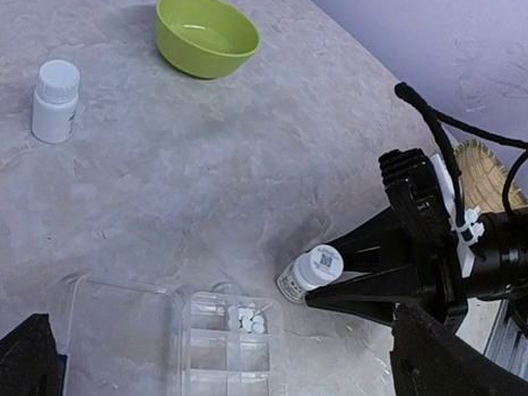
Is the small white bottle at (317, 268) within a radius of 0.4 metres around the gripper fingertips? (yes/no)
yes
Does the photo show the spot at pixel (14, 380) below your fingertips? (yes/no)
yes
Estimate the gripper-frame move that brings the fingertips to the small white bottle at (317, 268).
right: 62 millimetres / down: 93 millimetres / forward: 118 millimetres
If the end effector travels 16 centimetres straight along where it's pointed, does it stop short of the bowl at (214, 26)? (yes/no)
yes
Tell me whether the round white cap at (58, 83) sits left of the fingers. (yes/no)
yes
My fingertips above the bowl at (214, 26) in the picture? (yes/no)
no
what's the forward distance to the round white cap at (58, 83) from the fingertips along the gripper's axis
around 180 millimetres
